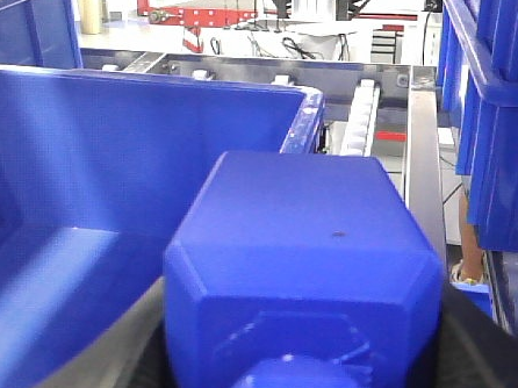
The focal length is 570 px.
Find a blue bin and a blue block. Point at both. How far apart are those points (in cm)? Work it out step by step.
Blue bin: at (28, 201), depth ~ 59.2 cm
Blue block: at (302, 307), depth ~ 8.0 cm
Gap in the image plane ~ 27.4 cm
Depth gap = 59.2 - 8.0 = 51.2 cm
Distance = sqrt(gap in the image plane**2 + depth gap**2) = sqrt(27.4**2 + 51.2**2) = 58.1 cm
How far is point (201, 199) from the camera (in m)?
0.11
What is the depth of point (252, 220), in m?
0.10
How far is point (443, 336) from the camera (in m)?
0.09
